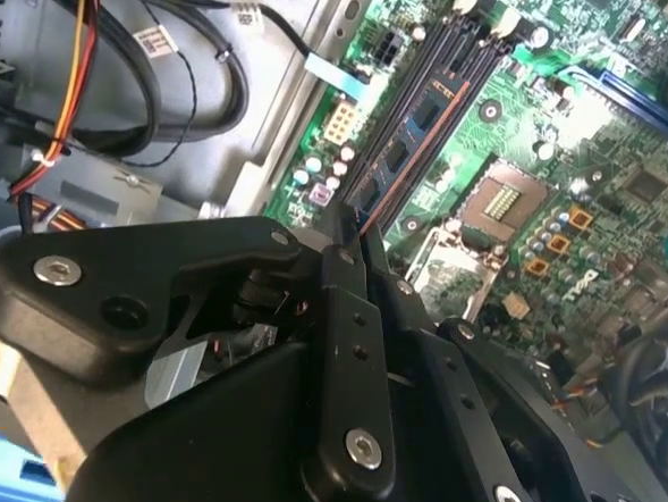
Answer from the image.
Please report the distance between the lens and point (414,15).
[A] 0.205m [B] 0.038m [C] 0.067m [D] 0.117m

A

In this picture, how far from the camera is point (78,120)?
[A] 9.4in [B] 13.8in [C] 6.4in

A

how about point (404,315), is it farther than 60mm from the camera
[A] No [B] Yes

B

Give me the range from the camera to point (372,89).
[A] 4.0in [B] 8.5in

B

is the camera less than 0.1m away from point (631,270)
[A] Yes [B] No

B

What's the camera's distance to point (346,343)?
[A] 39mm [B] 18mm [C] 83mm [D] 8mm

C

